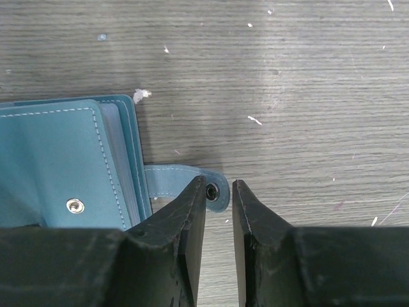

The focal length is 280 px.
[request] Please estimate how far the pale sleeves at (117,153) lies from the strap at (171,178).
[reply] 3.9 centimetres
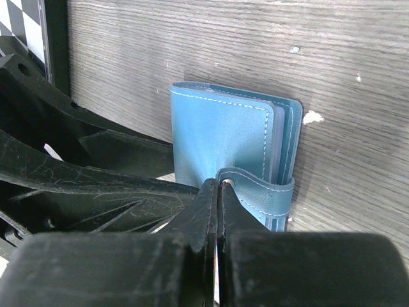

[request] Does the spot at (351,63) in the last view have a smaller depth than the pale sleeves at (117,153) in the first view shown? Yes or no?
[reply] yes
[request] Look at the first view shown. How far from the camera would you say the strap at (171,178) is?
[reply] 16.7 centimetres
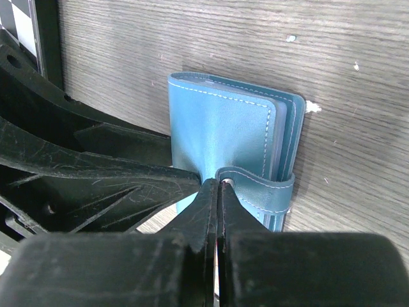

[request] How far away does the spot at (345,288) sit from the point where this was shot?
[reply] 2.9 centimetres
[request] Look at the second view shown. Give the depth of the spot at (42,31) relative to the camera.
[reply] 25.4 centimetres
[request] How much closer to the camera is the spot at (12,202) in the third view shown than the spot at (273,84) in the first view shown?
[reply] 2.8 centimetres
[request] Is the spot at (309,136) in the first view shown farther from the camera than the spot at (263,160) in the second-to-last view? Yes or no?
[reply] yes
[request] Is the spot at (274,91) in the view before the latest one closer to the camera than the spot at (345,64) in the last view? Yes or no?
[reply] no
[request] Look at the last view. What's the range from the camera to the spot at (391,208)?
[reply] 11.6 centimetres
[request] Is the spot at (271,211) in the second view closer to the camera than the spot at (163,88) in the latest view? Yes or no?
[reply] yes
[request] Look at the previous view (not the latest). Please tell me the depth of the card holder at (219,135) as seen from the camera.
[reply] 14.9 centimetres
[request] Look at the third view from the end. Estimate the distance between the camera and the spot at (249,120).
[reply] 16.0 centimetres
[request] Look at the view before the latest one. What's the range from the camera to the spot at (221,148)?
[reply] 15.2 centimetres
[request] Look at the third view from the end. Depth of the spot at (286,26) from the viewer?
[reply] 14.2 centimetres
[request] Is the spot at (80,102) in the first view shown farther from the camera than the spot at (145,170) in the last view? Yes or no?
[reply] no
